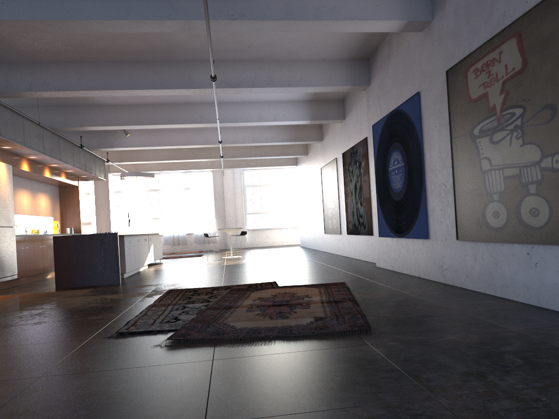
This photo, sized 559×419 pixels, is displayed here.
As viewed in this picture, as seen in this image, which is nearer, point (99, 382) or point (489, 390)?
point (489, 390)

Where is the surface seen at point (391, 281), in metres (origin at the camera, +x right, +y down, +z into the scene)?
(1.33, 0.89, 7.00)

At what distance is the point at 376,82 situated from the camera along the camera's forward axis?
28.9 ft

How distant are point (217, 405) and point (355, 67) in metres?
7.89

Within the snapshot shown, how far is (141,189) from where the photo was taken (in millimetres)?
22379

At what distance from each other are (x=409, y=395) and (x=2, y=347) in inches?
138

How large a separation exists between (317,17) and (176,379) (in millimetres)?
4891

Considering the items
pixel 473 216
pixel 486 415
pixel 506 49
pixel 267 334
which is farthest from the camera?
pixel 473 216

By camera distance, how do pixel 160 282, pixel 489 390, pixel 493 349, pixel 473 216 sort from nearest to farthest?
1. pixel 489 390
2. pixel 493 349
3. pixel 473 216
4. pixel 160 282

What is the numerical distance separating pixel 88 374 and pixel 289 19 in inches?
187

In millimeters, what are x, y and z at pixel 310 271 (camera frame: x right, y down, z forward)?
(207, 981, 9227)

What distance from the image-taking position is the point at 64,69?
8.42 metres

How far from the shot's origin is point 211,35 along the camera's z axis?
7648mm

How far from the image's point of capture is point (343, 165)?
12.5 meters

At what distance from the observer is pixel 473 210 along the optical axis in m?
5.55

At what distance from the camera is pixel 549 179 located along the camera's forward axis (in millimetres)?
4214

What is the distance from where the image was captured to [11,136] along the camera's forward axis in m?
8.75

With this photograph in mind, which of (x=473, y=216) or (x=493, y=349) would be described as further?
(x=473, y=216)

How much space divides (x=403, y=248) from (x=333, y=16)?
3735 mm

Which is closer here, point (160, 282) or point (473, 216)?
point (473, 216)

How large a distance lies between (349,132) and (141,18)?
6.74 metres

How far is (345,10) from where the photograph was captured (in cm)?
619

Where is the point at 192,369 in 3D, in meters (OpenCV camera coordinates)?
(-0.68, 0.96, 3.09)
